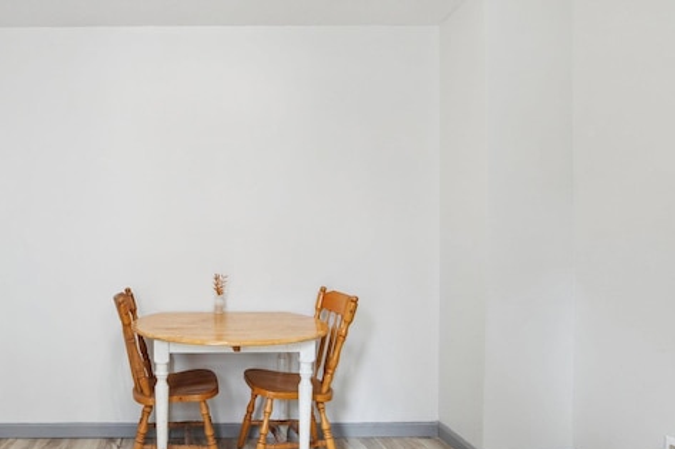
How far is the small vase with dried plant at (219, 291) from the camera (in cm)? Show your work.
Opposite edges: (219, 273), (219, 313)
Physical span ≈ 21.9 cm
Span in the image = 313 - 273 = 40 px
Focal length ≈ 490 px
Depth = focal length * physical span / span in the image = 490 * 21.9 / 40 = 268.3 cm
